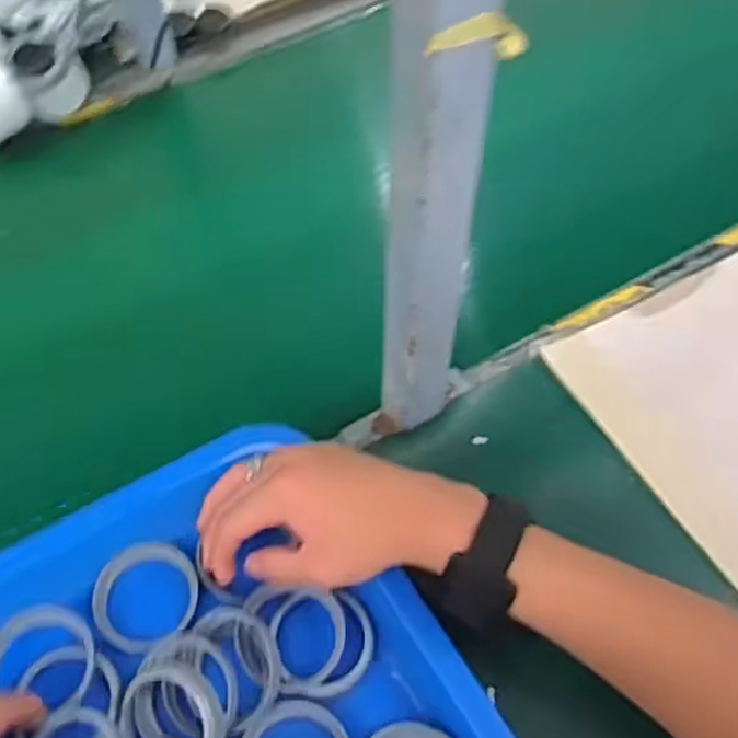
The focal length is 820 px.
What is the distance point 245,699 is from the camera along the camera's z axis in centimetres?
44.1

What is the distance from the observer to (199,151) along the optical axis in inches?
28.84

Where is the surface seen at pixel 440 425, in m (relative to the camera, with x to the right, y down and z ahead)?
(0.046, 0.036, 0.544)

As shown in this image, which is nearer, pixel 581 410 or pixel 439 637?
pixel 439 637

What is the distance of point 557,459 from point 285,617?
0.657 feet

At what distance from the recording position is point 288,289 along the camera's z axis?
2.401 ft

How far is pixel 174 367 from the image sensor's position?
695 millimetres

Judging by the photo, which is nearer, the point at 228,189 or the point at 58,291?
the point at 58,291

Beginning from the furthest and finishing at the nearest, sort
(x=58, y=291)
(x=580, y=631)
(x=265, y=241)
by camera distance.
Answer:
(x=265, y=241), (x=58, y=291), (x=580, y=631)

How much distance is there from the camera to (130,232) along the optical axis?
2.240ft

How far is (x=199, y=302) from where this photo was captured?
705 mm

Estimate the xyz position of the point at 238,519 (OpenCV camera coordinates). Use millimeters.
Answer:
(-69, 79, 431)

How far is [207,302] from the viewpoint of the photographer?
0.708 metres

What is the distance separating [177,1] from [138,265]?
279mm

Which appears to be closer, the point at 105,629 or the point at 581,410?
the point at 105,629

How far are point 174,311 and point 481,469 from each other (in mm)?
309

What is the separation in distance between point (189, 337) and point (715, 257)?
0.425m

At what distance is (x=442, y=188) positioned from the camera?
35.1 centimetres

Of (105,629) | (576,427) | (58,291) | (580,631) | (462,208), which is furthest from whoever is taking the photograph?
(58,291)

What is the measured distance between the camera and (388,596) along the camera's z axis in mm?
452

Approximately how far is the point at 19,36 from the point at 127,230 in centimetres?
19.7

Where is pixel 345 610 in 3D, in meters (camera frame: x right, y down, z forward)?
(-0.014, 0.133, 0.460)

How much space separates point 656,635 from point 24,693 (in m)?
0.325
